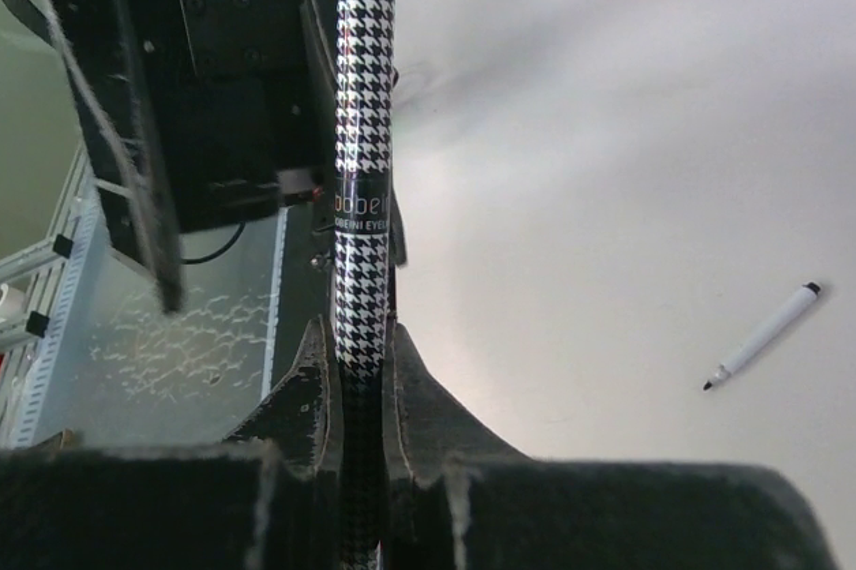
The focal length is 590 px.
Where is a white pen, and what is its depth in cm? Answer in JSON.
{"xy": [769, 329], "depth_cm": 34.2}
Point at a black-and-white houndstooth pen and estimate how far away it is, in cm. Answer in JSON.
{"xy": [364, 66], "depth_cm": 9.8}
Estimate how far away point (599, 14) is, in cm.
53.4
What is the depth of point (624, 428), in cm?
36.1
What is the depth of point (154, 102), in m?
0.194
